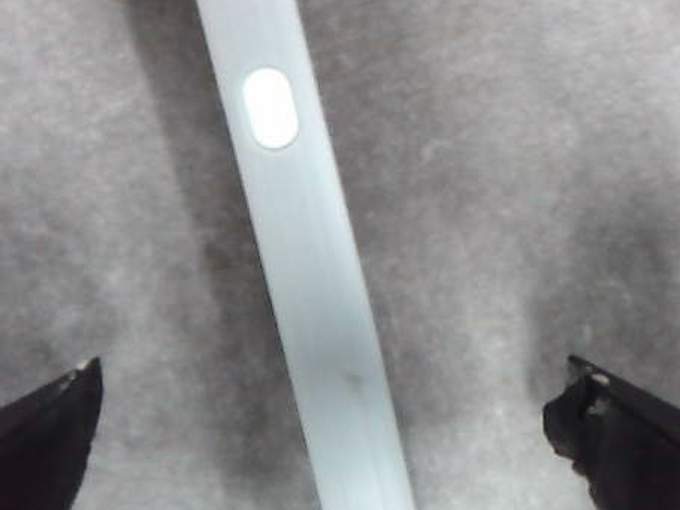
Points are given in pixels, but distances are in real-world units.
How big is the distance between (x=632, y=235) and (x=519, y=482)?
60mm

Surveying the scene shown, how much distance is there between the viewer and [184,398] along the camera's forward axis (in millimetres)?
148

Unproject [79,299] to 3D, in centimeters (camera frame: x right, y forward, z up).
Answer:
(-5.7, 14.9, -1.0)

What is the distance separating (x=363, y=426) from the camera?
0.436 ft

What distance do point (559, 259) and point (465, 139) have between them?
0.112ft

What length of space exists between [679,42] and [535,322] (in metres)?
0.073

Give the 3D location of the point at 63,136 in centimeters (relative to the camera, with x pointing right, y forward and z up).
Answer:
(-6.2, 15.2, 2.6)

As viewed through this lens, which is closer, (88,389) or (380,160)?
(88,389)

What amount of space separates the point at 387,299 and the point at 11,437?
80mm

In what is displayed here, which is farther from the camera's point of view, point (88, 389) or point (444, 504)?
point (444, 504)

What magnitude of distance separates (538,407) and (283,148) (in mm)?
79

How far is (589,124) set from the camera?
0.155 metres

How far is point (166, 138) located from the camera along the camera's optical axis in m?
0.152

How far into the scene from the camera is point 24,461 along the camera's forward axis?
0.103 meters

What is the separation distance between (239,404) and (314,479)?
2.3 cm

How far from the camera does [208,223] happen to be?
15.1 centimetres

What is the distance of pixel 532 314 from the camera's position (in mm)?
152

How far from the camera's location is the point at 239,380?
0.149m

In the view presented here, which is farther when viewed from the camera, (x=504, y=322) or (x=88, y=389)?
(x=504, y=322)

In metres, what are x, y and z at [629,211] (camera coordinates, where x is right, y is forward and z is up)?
(0.065, 0.154, 0.010)

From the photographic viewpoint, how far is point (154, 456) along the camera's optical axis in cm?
14.7
